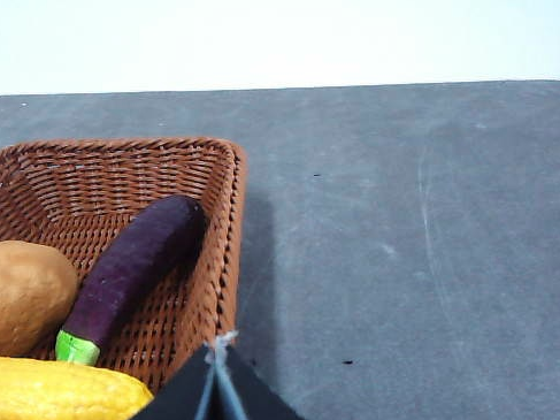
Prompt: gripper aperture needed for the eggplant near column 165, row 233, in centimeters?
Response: 3.6 centimeters.

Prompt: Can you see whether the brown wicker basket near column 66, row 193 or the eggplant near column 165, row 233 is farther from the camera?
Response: The brown wicker basket.

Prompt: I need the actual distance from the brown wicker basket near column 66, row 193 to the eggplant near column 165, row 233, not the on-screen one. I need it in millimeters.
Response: 128 millimeters.

